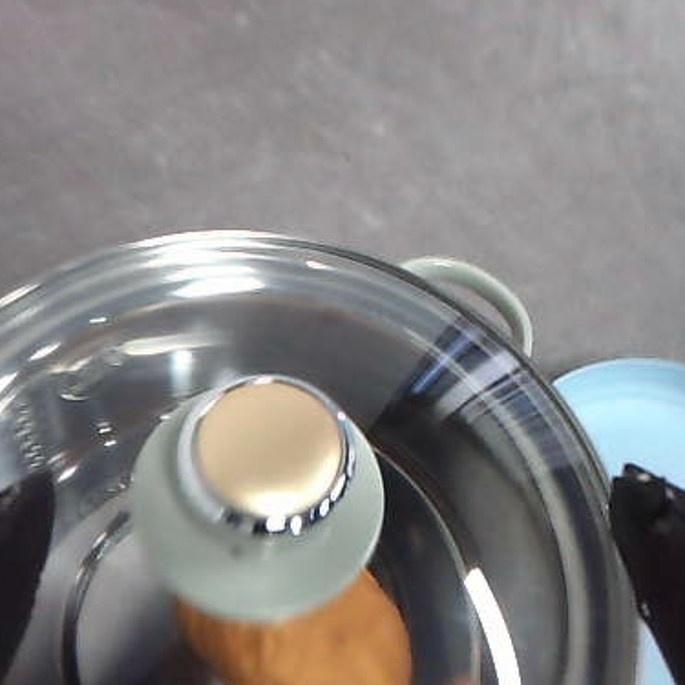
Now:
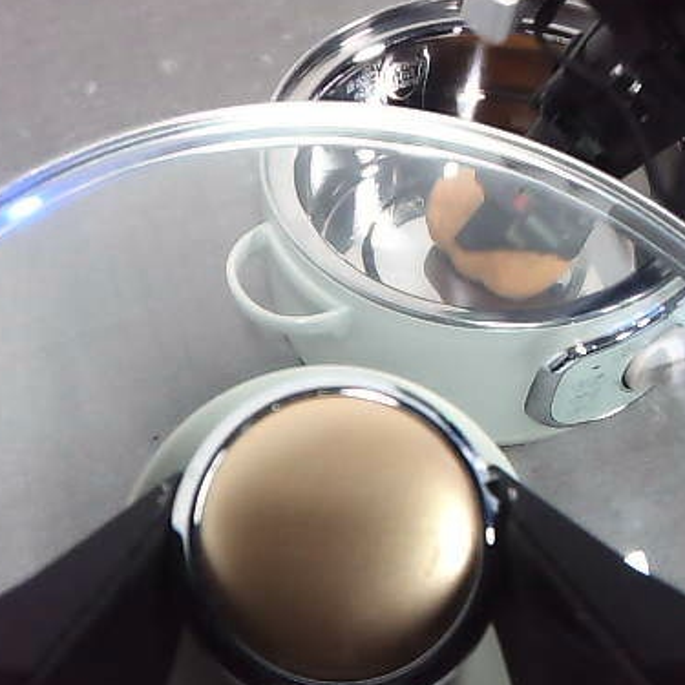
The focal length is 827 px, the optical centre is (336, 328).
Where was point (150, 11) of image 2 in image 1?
out of view
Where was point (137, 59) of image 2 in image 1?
out of view
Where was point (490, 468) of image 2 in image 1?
moved
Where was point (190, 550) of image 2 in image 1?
on the gripper
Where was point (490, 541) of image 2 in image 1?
on the gripper
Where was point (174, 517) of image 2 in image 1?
on the gripper
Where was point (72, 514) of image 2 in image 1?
out of view
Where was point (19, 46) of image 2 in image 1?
out of view
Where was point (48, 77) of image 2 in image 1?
out of view
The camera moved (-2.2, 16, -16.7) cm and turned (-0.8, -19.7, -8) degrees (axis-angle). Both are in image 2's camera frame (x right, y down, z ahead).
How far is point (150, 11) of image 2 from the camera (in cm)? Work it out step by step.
Match in image 1: out of view, so can't triangulate
Estimated depth ≈ 72.6 cm
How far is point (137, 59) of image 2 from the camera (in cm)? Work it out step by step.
Match in image 1: out of view, so can't triangulate
Estimated depth ≈ 69.1 cm
